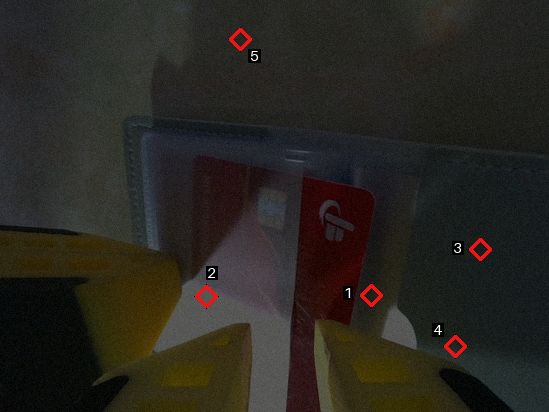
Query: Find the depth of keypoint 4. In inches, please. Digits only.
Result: 3.2
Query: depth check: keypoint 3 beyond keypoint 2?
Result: No
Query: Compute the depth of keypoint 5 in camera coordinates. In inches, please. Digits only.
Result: 3.9
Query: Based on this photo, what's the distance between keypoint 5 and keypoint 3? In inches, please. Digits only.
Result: 3.4
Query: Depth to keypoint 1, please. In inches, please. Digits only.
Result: 3.5
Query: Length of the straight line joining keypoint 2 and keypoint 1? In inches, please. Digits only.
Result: 2.2
